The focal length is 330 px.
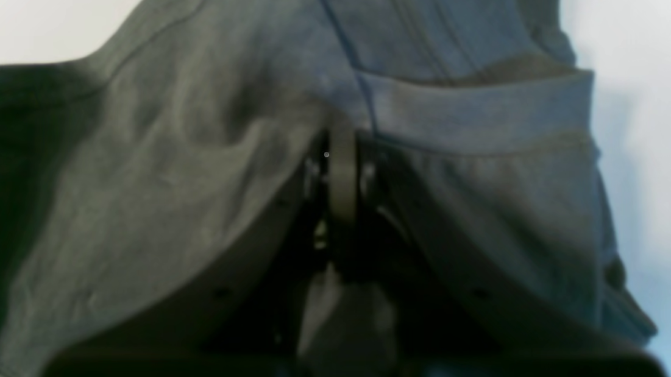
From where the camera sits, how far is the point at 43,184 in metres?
0.154

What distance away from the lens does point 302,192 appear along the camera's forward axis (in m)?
0.089

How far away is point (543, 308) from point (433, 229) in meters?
0.025

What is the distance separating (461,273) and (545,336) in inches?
0.64

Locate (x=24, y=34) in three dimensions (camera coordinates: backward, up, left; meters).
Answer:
(-0.172, 0.080, 0.160)

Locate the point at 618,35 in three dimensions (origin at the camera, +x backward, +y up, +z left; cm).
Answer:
(-13.3, 6.5, -11.9)

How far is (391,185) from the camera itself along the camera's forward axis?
0.283 feet

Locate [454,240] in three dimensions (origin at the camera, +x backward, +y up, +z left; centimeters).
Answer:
(-7.0, -1.1, -2.5)

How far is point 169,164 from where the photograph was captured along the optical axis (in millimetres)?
144

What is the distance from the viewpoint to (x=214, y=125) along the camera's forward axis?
139mm

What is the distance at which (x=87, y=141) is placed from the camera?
154mm

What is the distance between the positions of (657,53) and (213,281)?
18.5 cm

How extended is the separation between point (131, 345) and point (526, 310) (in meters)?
0.060

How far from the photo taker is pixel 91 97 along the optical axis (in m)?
0.152

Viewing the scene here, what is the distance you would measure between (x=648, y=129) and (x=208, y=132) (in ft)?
0.604

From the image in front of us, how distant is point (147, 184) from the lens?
14.6 centimetres

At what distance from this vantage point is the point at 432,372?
3.9cm
